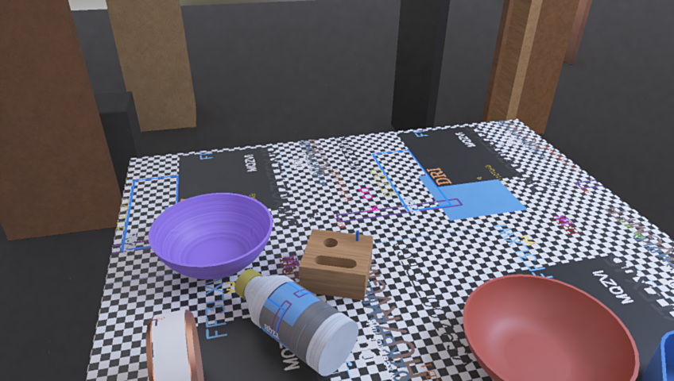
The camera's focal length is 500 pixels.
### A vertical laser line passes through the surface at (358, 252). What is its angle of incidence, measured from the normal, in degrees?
around 0°

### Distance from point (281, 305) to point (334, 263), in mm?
around 102 millimeters

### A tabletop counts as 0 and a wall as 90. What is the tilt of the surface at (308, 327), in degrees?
around 33°

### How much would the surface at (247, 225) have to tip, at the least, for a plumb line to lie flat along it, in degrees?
around 38°

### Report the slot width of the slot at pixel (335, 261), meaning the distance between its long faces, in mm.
around 15 millimeters

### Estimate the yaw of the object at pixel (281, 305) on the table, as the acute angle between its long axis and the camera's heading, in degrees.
around 49°

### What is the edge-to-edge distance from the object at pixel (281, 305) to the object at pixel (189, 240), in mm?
around 14 millimeters

